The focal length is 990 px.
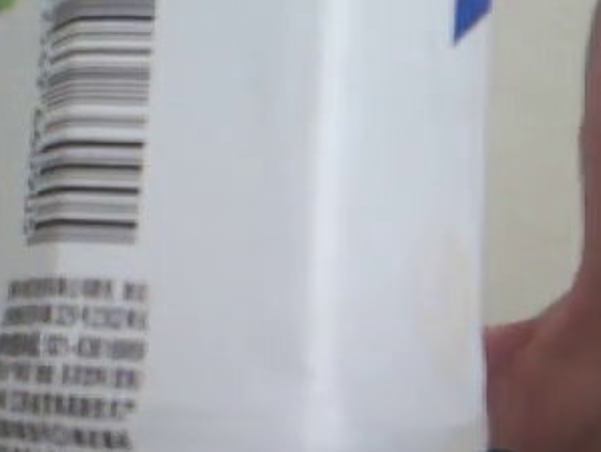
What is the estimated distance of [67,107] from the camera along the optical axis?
8.7cm

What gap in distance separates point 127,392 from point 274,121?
2.6 cm

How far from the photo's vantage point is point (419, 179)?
0.302ft

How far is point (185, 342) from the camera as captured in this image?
0.262 feet

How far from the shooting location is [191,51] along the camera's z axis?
8.6 centimetres

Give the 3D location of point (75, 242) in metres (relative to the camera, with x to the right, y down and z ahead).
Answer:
(-0.019, 0.001, 0.084)

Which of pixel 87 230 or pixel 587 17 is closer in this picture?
pixel 87 230

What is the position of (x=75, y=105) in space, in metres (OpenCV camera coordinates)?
(-0.020, -0.011, 0.087)

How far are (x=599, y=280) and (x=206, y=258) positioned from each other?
5.5 cm

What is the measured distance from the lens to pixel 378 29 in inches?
3.57

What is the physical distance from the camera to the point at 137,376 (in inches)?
3.12

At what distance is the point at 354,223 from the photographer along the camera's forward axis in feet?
0.28

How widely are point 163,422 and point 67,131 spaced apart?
1.08 inches

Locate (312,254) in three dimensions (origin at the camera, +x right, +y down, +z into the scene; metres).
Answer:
(0.001, 0.002, 0.084)

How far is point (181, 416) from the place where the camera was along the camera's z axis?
0.256ft

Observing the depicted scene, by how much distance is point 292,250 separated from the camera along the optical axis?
83 millimetres

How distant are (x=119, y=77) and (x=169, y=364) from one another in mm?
26

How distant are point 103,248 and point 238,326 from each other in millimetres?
13

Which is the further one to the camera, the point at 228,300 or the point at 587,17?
the point at 587,17
